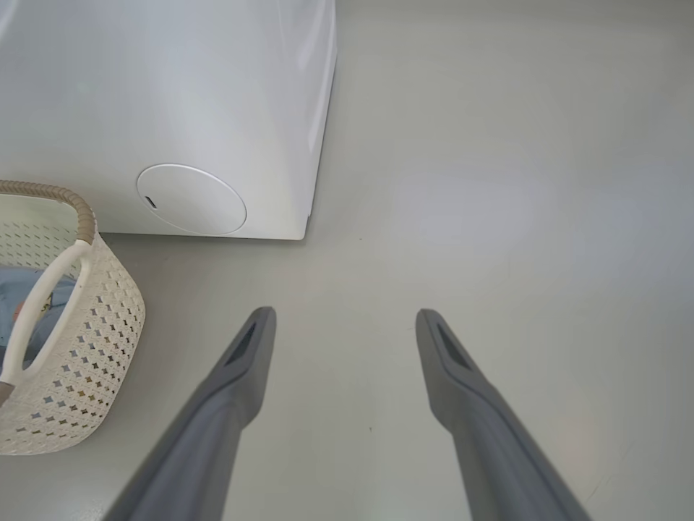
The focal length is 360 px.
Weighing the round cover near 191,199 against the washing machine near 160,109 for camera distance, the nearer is the washing machine.
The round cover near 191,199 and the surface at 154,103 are 0.109 metres apart.
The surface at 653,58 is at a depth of 0.589 metres.
